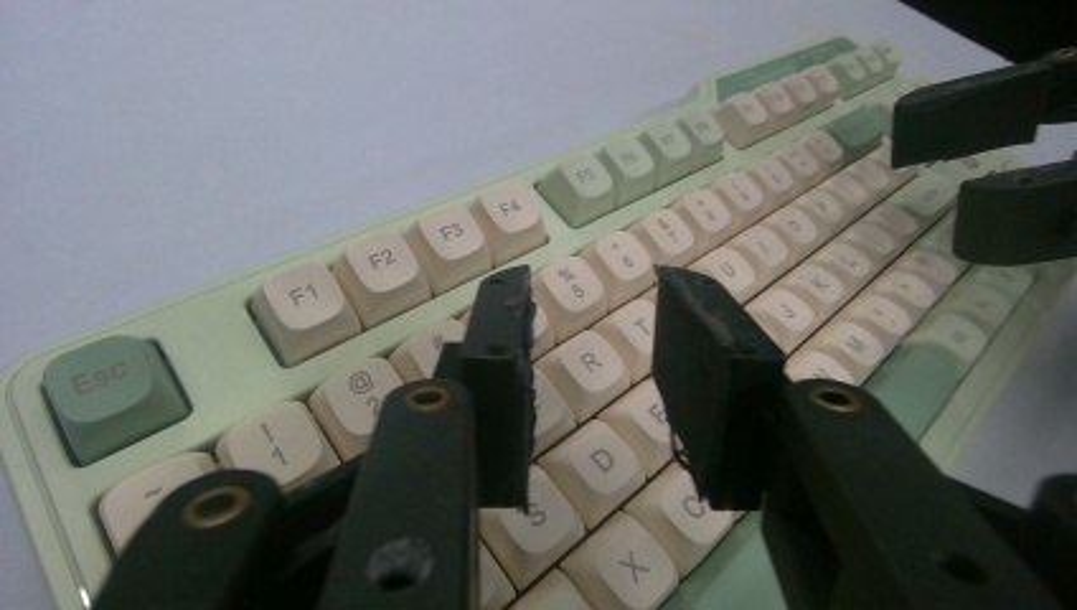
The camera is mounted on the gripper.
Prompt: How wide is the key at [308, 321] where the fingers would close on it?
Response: 1.8 cm

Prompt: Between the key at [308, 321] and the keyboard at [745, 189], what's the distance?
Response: 13.8 cm

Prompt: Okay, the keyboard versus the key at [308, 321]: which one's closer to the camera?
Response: the key

